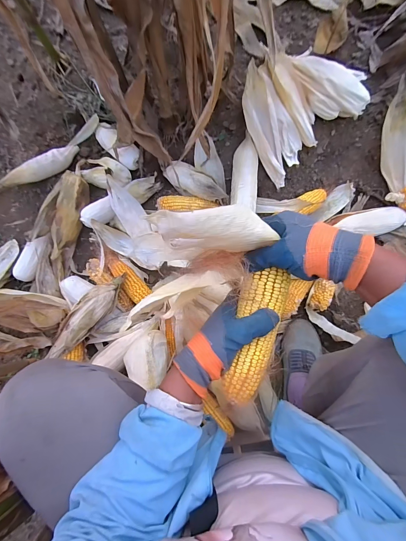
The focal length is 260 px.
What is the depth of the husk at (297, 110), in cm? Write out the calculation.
Endpoints: (280, 52), (280, 189)
True size ≈ 32.0 cm
Apparent size = 189 - 52 = 137 px
Distance from the camera = focal length · true size / apparent size = 260 · 32.0 / 137 = 60.7 cm
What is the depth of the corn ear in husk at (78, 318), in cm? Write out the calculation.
Endpoints: (121, 278), (45, 358)
True size ≈ 26.9 cm
Apparent size = √((121 - 45)² + (358 - 278)²) = 110 px
Distance from the camera = focal length · true size / apparent size = 260 · 26.9 / 110 = 63.6 cm
